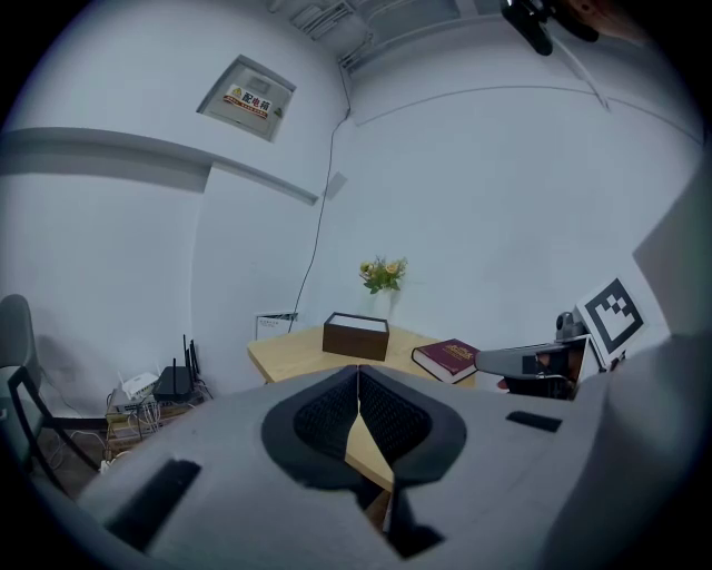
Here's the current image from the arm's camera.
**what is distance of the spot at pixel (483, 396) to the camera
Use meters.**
approximately 0.054 m

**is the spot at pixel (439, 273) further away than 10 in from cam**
yep

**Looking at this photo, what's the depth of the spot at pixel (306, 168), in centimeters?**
approximately 91.5 cm

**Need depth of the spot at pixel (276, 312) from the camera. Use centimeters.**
approximately 98.0 cm

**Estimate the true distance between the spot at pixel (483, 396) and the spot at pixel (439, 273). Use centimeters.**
approximately 70.2 cm

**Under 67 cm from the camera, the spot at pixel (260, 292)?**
nope

